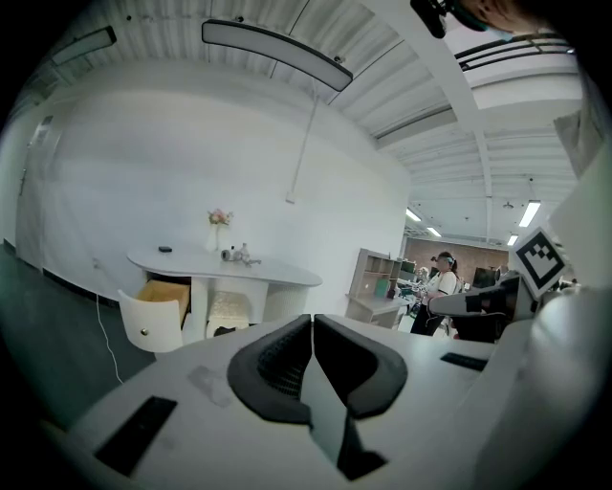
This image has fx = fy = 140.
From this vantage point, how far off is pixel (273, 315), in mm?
885 millimetres
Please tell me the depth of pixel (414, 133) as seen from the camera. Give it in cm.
115.1 centimetres
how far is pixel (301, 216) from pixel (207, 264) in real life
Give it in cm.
90.4 centimetres
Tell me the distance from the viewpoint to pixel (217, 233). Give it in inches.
41.2 inches
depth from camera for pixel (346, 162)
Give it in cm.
149.2 centimetres
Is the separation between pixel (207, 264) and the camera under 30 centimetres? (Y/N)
N
